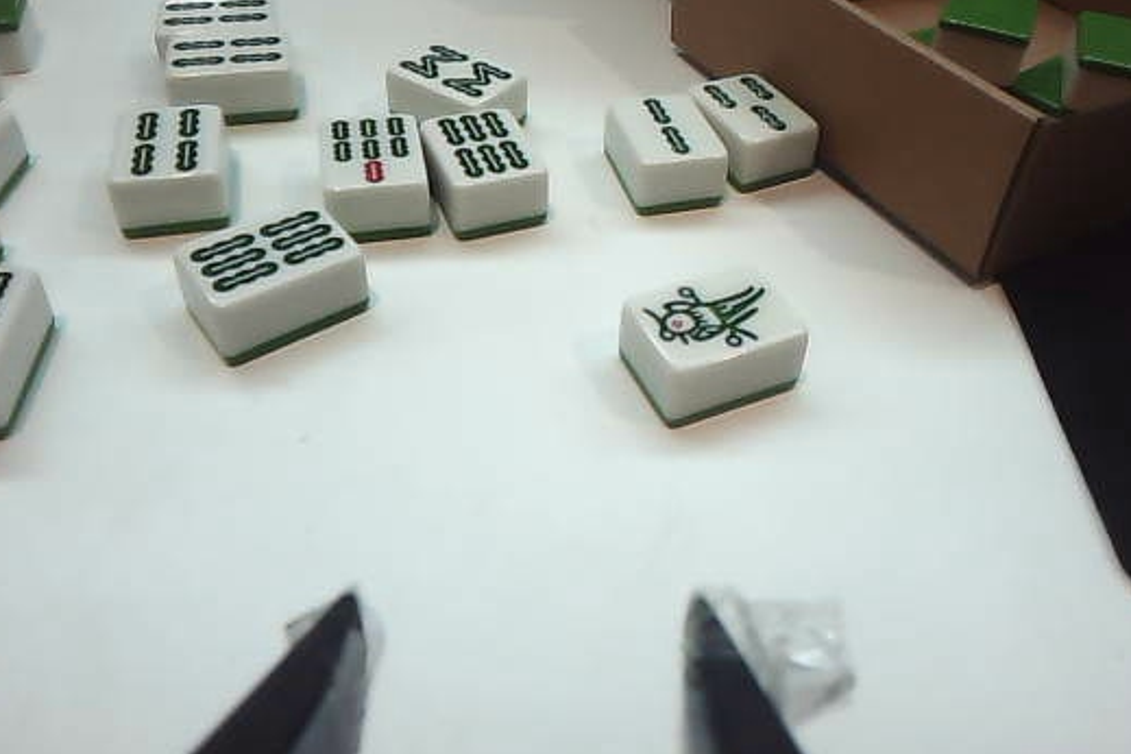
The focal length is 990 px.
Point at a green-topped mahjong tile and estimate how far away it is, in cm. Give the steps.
Position in the image: (981, 7)
Edge pixels: (952, 0), (1036, 21)
Apparent span = sqrt((1036 - 952)^2 + (21 - 0)^2) = 87 px
Physical span ≈ 3.1 cm
Depth = focal length * physical span / apparent span = 990 * 3.1 / 87 = 35.3 cm
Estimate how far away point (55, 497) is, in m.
0.236
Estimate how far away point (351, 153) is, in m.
0.319
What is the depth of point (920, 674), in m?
0.216
